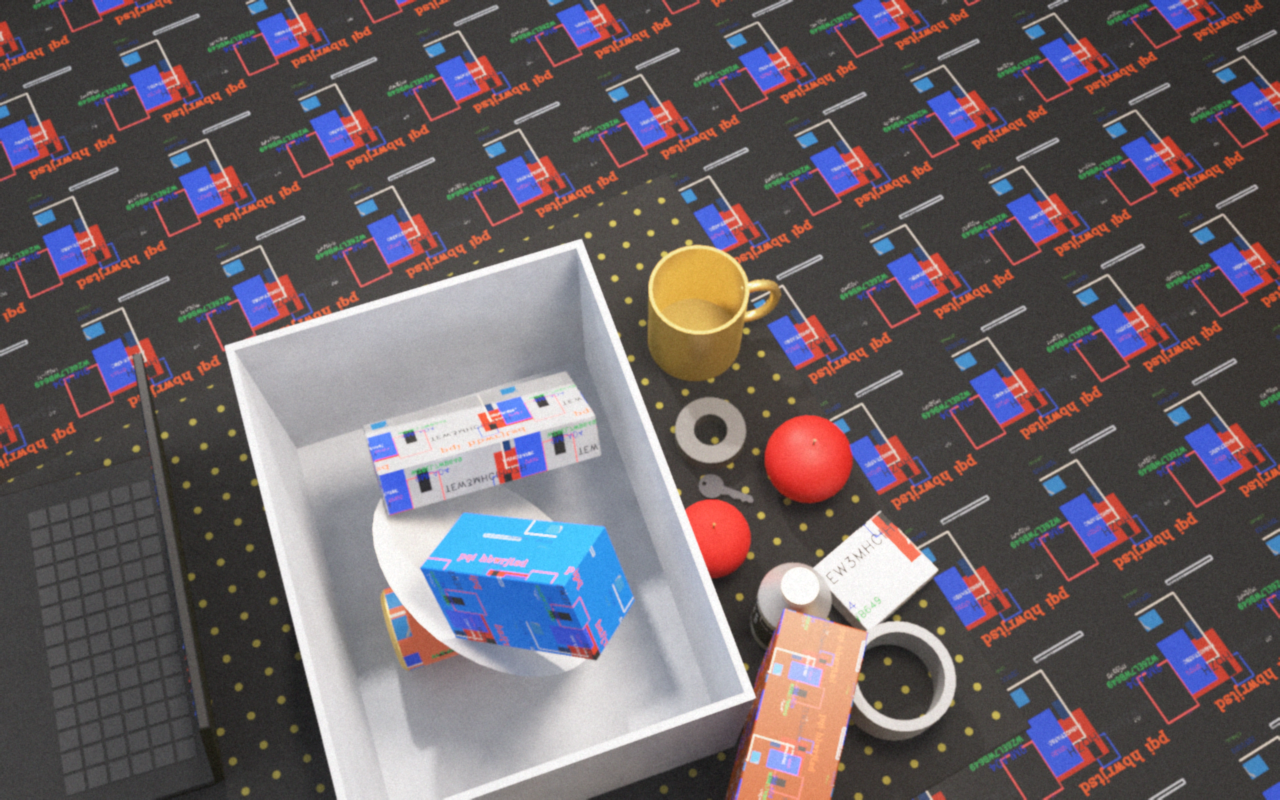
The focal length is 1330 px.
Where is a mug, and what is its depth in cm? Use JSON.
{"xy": [700, 304], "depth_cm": 132.2}
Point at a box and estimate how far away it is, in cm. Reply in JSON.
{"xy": [481, 441], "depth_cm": 107.1}
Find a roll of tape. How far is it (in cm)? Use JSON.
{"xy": [936, 668], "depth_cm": 115.7}
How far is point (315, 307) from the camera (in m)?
2.34
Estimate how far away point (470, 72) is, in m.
2.55
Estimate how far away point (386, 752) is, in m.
1.15
